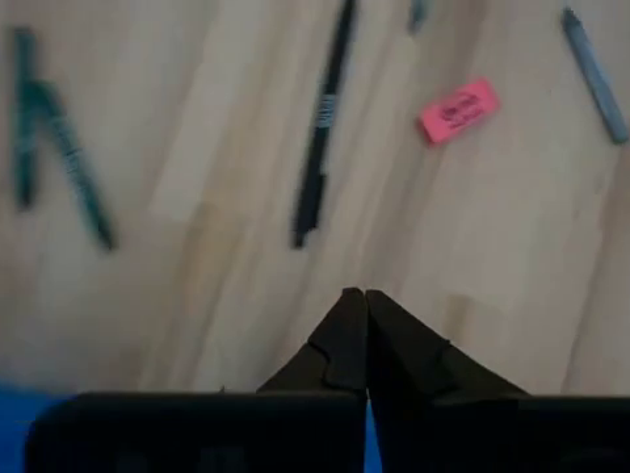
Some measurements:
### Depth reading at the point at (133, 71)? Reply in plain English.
Along the camera's viewing axis, the point at (133, 71) is 0.219 m out.

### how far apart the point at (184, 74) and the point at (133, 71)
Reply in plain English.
As the crow flies, the point at (184, 74) to the point at (133, 71) is 0.025 m.

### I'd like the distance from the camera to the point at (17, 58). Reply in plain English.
The estimated depth of the point at (17, 58) from the camera is 0.211 m.

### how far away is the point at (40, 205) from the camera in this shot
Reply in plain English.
Measured from the camera, the point at (40, 205) is 0.210 m away.

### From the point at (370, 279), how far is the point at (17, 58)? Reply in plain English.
The point at (370, 279) and the point at (17, 58) are 0.207 m apart.

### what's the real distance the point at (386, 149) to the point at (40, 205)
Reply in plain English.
The estimated distance from the point at (40, 205) to the point at (386, 149) is 0.178 m.

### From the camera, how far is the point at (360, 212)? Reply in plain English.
The point at (360, 212) appears at a camera distance of 0.232 m.

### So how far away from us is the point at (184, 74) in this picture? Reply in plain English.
The point at (184, 74) appears at a camera distance of 0.222 m.

